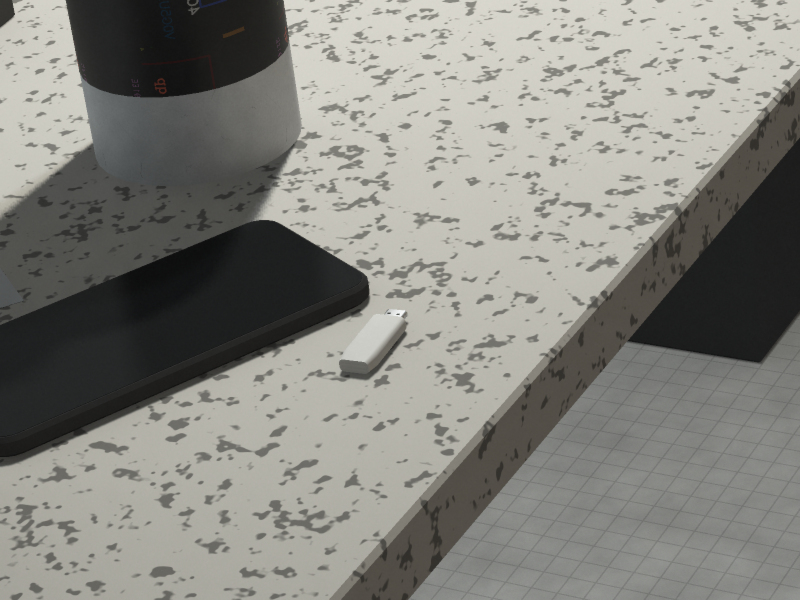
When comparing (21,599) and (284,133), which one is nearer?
(21,599)

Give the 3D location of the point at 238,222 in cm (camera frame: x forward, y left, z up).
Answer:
(106.8, 6.4, 3.1)

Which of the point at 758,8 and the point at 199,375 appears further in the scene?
the point at 758,8

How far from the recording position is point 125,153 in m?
1.106

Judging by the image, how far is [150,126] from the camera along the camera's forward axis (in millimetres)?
1092

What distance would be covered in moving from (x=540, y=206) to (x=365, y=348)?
4.97 inches

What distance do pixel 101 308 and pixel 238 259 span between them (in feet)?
0.187

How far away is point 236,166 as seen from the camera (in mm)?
1104

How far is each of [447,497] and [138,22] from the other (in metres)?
0.275

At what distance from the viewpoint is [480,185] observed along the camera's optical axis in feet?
3.517

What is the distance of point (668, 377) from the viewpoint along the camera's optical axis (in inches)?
92.81

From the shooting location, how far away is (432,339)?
970mm

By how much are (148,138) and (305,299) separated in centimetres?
14.2

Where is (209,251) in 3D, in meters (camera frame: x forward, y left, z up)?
(1.032, 0.073, 0.019)

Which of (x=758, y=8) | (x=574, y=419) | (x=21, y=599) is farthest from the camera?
(x=574, y=419)

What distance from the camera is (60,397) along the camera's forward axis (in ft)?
3.109

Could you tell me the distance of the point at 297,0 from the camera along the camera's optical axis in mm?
1261
